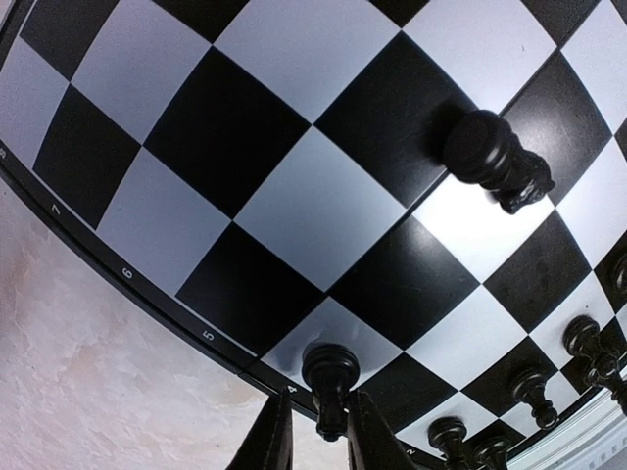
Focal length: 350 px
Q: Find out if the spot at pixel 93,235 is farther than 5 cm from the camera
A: yes
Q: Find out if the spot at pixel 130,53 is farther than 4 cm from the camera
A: yes
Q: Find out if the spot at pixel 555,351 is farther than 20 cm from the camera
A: no
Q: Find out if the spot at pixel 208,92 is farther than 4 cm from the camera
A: yes
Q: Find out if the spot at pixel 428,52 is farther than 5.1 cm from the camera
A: yes
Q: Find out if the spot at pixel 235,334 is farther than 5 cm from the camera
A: yes
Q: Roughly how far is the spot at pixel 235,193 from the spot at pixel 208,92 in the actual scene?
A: 2.6 cm
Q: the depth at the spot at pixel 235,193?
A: 8.5 cm
